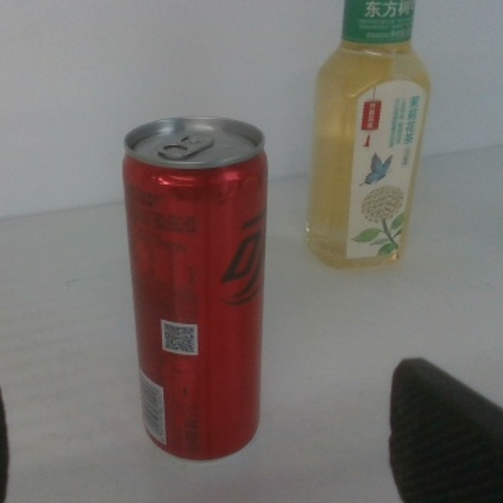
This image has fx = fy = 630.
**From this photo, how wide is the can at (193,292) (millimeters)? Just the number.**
52

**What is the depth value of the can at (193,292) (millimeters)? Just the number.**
232

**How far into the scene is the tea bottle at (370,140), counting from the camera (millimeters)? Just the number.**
387

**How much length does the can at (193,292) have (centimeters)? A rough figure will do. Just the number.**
15

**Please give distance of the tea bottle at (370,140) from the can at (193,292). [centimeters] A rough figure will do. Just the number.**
21

